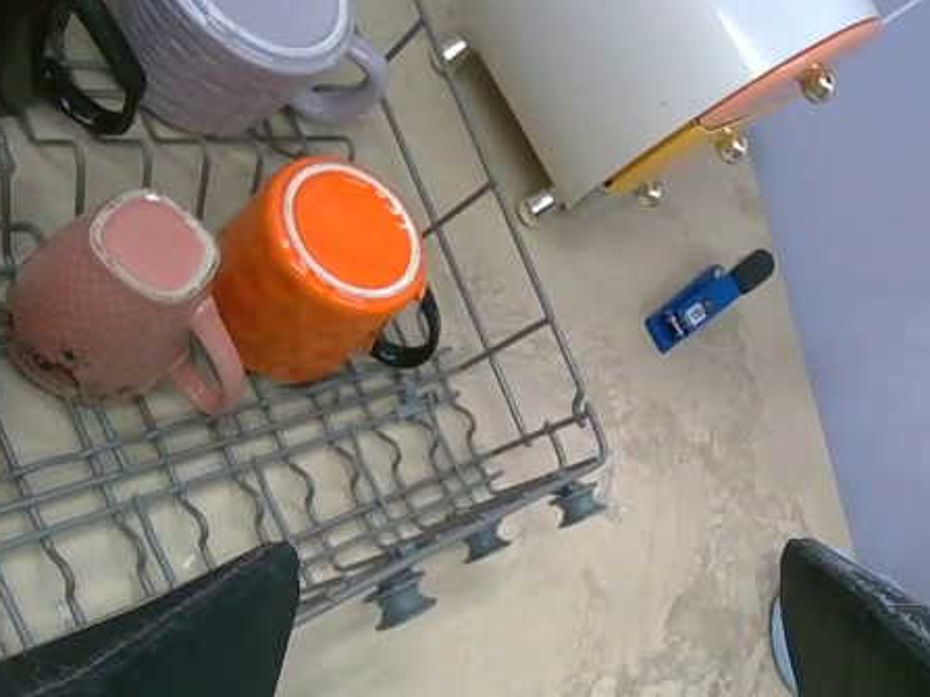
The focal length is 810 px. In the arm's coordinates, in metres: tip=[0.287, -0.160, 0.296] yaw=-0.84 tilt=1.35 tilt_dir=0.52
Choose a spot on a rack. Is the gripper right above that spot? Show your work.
Rack: pixel (88, 508)
Going straight down, the gripper lands at: (92, 690)
Error right in the image ≈ -0.020 m
Error up in the image ≈ 0.073 m
Image right, in the arm's axes = (cos(yaw), sin(yaw)) = (cos(-0.84), sin(-0.84)) = (0.667, -0.745)
Image up, in the arm's axes = (-sin(yaw), cos(yaw)) = (0.745, 0.667)
Move = error right × image right + error up × image up = -0.020 × (0.667, -0.745) + 0.073 × (0.745, 0.667) = (0.041, 0.064) m
Goal = tip + move = (0.287, -0.160) + (0.041, 0.064) = (0.328, -0.096) m
Length of the move = √(0.041² + 0.064²) = 0.076 m
Lined up (within 0.02 m)? 0.076 ≥ 0.02, so no
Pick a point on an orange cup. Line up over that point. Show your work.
Orange cup: pixel (319, 252)
Going straight down, the gripper lands at: (92, 690)
Error right in the image ≈ 0.023 m
Error up in the image ≈ 0.179 m
Image right, in the arm's axes = (cos(yaw), sin(yaw)) = (cos(-0.84), sin(-0.84)) = (0.667, -0.745)
Image up, in the arm's axes = (-sin(yaw), cos(yaw)) = (0.745, 0.667)
Move = error right × image right + error up × image up = 0.023 × (0.667, -0.745) + 0.179 × (0.745, 0.667) = (0.149, 0.102) m
Goal = tip + move = (0.287, -0.160) + (0.149, 0.102) = (0.436, -0.058) m
Length of the move = √(0.149² + 0.102²) = 0.181 m
Already lined up (within 0.02 m)? 0.181 ≥ 0.02, so no
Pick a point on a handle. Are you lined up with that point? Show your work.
Handle: pixel (213, 398)
Going straight down, the gripper lands at: (92, 690)
Error right in the image ≈ 0.009 m
Error up in the image ≈ 0.122 m
Image right, in the arm's axes = (cos(yaw), sin(yaw)) = (cos(-0.84), sin(-0.84)) = (0.667, -0.745)
Image up, in the arm's axes = (-sin(yaw), cos(yaw)) = (0.745, 0.667)
Move = error right × image right + error up × image up = 0.009 × (0.667, -0.745) + 0.122 × (0.745, 0.667) = (0.097, 0.075) m
Goal = tip + move = (0.287, -0.160) + (0.097, 0.075) = (0.384, -0.085) m
Length of the move = √(0.097² + 0.075²) = 0.123 m
Lined up (within 0.02 m)? 0.123 ≥ 0.02, so no
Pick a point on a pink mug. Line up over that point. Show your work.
Pink mug: pixel (111, 304)
Going straight down, the gripper lands at: (92, 690)
Error right in the image ≈ -0.046 m (as if seen from straight overhead; perspective puts the point's pixel right of the landing spot)
Error up in the image ≈ 0.125 m
Image right, in the arm's axes = (cos(yaw), sin(yaw)) = (cos(-0.84), sin(-0.84)) = (0.667, -0.745)
Image up, in the arm's axes = (-sin(yaw), cos(yaw)) = (0.745, 0.667)
Move = error right × image right + error up × image up = -0.046 × (0.667, -0.745) + 0.125 × (0.745, 0.667) = (0.062, 0.118) m
Goal = tip + move = (0.287, -0.160) + (0.062, 0.118) = (0.349, -0.042) m
Length of the move = √(0.062² + 0.118²) = 0.133 m
Already lined up (within 0.02 m)? 0.133 ≥ 0.02, so no
